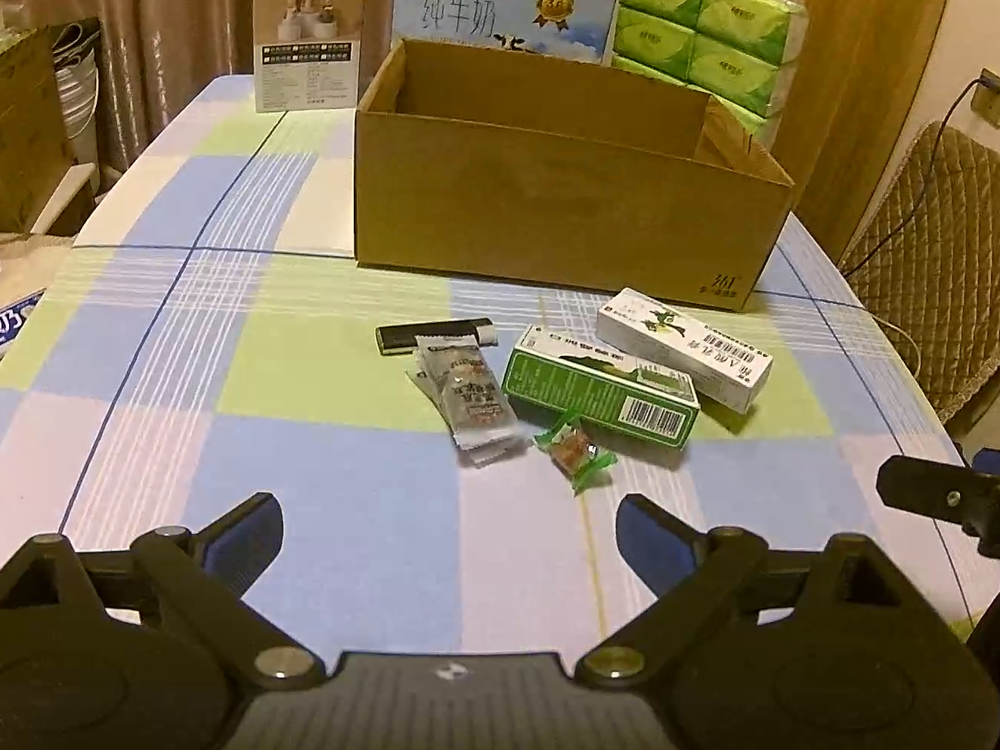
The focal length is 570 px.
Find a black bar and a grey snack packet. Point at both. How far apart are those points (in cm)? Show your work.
Black bar: at (434, 333), depth ≈ 37.5 cm
Grey snack packet: at (465, 398), depth ≈ 31.6 cm
Difference across the image ≈ 4.4 cm
Depth difference = 37.5 - 31.6 = 5.9 cm
Distance = √(difference across the image² + depth difference²) = √(4.4² + 5.9²) = 7.4 cm
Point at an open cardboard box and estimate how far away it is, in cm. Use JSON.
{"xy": [565, 216], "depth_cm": 38.8}
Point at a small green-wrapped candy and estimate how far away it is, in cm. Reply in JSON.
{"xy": [575, 449], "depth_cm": 30.7}
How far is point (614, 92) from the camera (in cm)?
50.5
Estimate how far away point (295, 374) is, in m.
0.346
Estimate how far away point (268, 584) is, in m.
0.248
